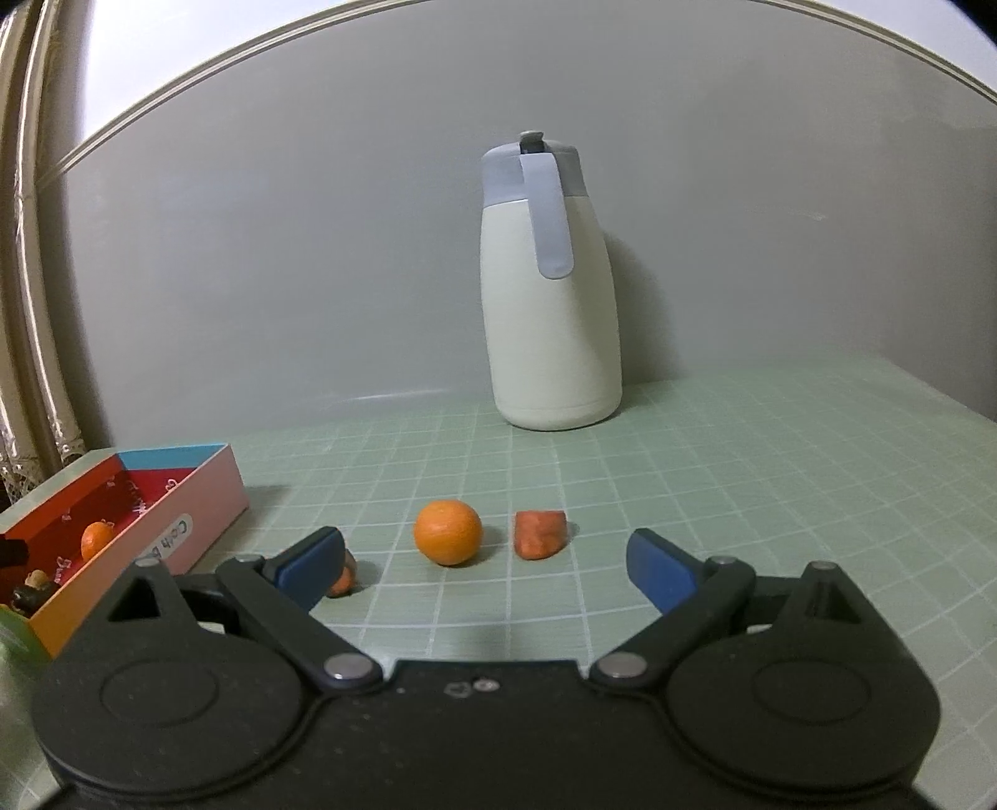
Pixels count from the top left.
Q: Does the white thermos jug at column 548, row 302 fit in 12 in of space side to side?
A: yes
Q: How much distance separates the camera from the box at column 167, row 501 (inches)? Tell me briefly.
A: Close to 10.1 in.
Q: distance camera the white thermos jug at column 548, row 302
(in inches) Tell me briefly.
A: Roughly 14.9 in from the viewpoint.
